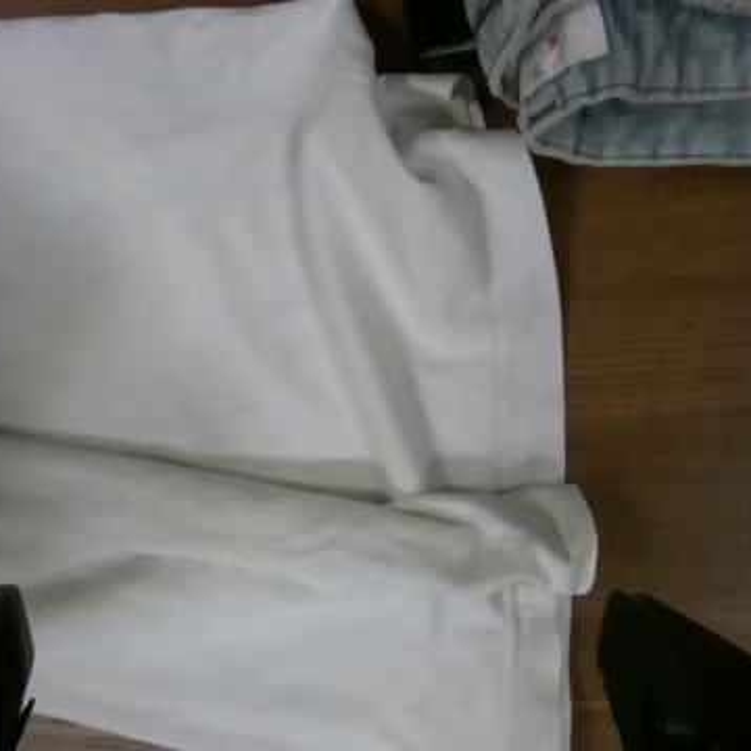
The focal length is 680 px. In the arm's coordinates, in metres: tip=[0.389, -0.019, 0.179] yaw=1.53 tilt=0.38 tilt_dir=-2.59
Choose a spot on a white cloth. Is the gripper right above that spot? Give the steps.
White cloth: at (153, 243)
Going straight down, the gripper lands at: (431, 407)
Gap right in the image ≈ -0.124 m
Gap up in the image ≈ 0.068 m
Image right, in the arm's axes = (cos(yaw), sin(yaw)) = (cos(1.53), sin(1.53)) = (0.041, 0.999)
Image up, in the arm's axes = (-sin(yaw), cos(yaw)) = (-0.999, 0.041)
Move = gap right × image right + gap up × image up = -0.124 × (0.041, 0.999) + 0.068 × (-0.999, 0.041) = (-0.073, -0.121) m
New position = tip + move = (0.389, -0.019) + (-0.073, -0.121) = (0.316, -0.140) m
Distance to move = √((-0.073)² + (-0.121)²) = 0.141 m
Lined up (within 0.02 m)? 0.141 ≥ 0.02, so no
